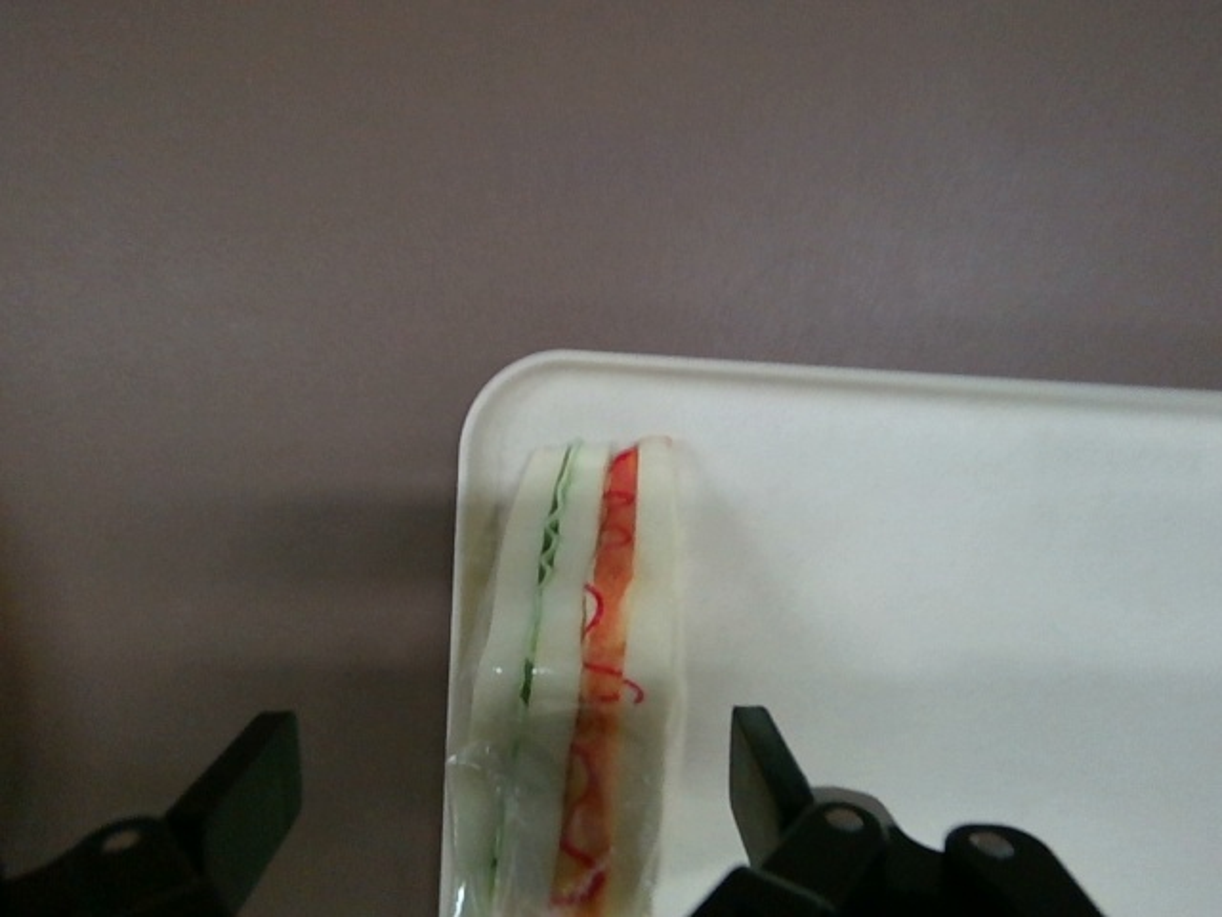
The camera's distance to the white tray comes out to 24.6 cm.
